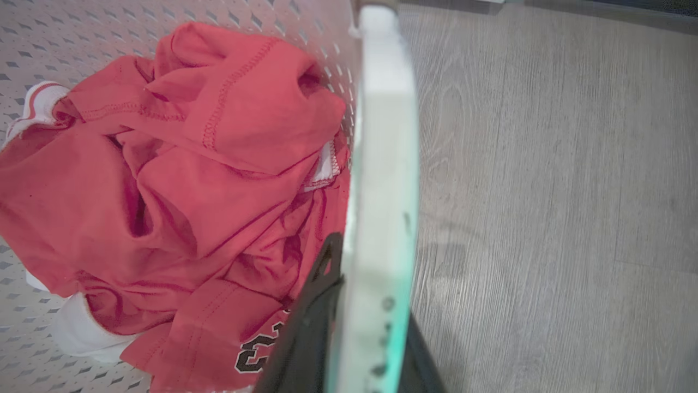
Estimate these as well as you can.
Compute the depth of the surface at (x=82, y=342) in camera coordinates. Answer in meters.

0.153 m.

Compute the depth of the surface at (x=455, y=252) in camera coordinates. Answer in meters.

0.366 m.

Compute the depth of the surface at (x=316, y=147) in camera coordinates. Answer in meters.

0.134 m.

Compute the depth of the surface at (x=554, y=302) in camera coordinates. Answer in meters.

0.350 m.

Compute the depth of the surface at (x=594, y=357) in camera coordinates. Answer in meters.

0.337 m.

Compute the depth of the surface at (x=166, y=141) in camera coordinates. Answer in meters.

0.138 m.

